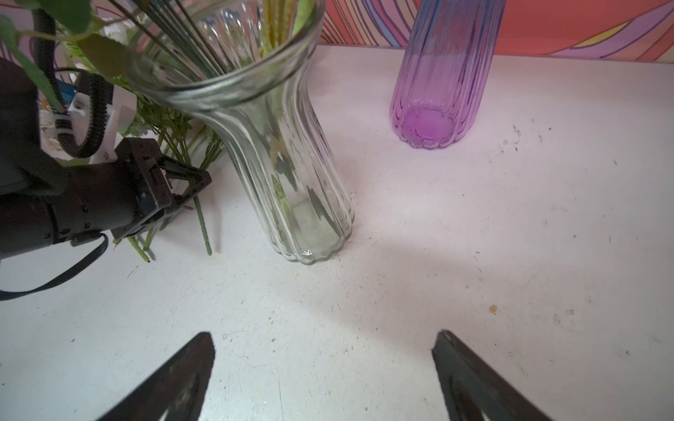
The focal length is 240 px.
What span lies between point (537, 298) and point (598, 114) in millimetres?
256

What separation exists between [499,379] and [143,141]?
0.946ft

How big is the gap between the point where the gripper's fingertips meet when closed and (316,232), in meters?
0.127

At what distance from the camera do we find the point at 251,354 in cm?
24.1

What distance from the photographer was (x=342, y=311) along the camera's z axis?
246 mm

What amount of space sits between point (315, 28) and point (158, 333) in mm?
319

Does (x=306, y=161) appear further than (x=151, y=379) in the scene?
Yes

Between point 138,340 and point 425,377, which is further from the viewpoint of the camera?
point 138,340

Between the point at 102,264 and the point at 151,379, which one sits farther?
the point at 102,264

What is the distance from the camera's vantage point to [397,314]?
0.236 metres

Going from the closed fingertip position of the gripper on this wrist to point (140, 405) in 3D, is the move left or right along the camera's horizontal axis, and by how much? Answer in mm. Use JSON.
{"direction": "left", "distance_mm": 44}

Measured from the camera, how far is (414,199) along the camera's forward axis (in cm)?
28.9

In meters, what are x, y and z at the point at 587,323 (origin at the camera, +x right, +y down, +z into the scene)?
(0.234, 0.094, 0.208)

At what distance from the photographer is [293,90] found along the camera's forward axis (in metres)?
0.116

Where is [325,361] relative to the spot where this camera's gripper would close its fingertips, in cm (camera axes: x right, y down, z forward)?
(0.3, 8.6, 13.3)

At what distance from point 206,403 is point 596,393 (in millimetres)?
334

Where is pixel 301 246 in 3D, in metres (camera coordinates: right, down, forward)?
(-0.021, 0.033, 0.227)

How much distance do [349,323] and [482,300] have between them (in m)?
0.131

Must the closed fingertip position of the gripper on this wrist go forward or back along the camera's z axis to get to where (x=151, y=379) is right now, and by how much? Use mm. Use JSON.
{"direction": "back", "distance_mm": 26}

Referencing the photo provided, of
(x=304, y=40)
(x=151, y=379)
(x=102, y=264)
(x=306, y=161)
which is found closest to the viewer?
(x=151, y=379)

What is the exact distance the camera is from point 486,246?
0.251 m

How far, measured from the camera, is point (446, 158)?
30.8cm

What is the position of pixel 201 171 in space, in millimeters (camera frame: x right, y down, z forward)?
(-157, -47, 305)

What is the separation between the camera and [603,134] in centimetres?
28.7

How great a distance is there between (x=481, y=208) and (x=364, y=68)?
0.301 meters

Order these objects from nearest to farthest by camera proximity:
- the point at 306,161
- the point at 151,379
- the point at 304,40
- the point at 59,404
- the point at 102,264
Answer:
the point at 151,379
the point at 304,40
the point at 306,161
the point at 59,404
the point at 102,264

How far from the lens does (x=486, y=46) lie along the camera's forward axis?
22.0 centimetres
